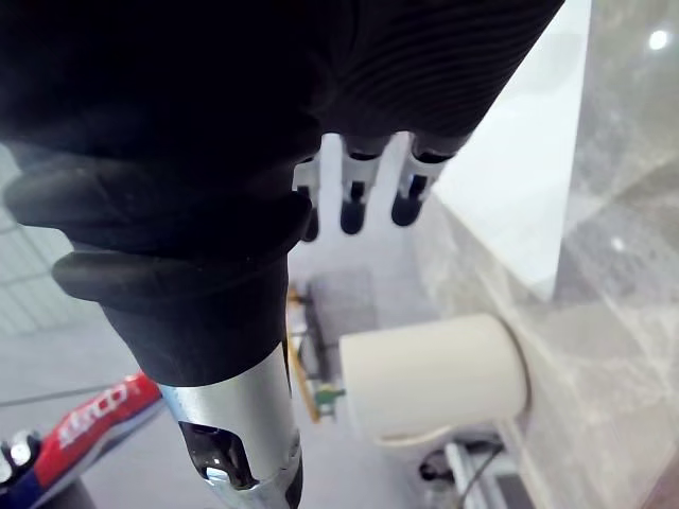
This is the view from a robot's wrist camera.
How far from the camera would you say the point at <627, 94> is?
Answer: About 6 inches.
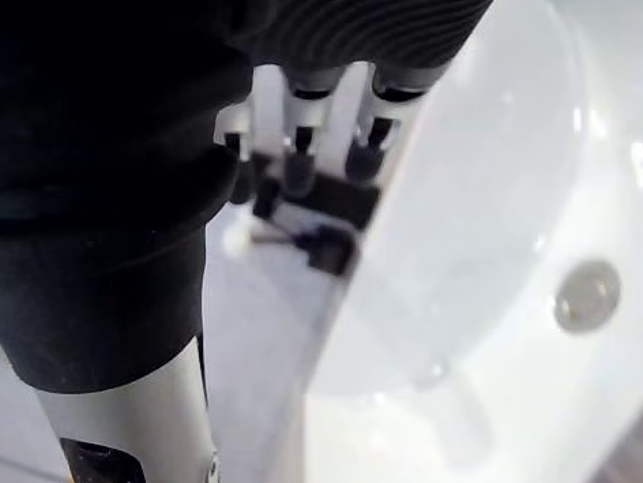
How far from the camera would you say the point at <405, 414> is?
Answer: About 17 inches.
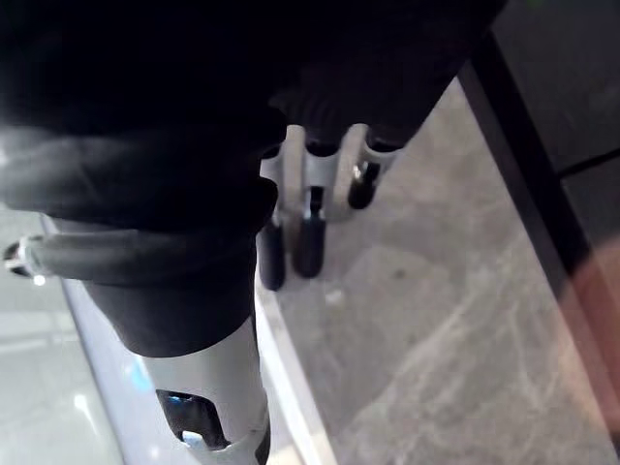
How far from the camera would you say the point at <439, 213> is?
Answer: About 8 inches.
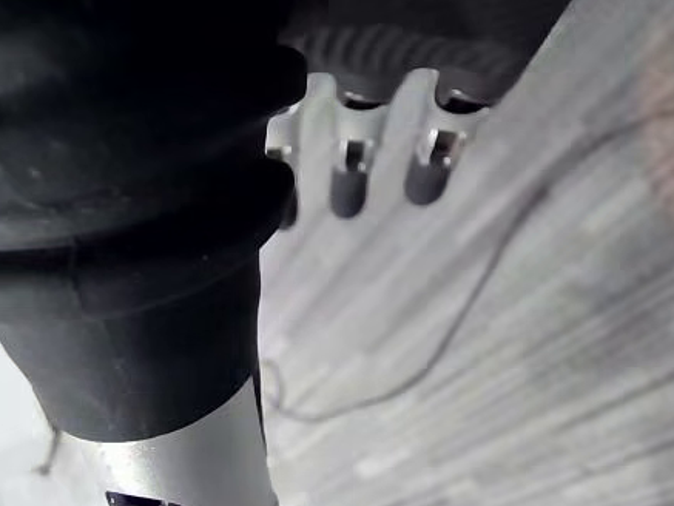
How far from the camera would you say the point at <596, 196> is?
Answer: About 23 inches.
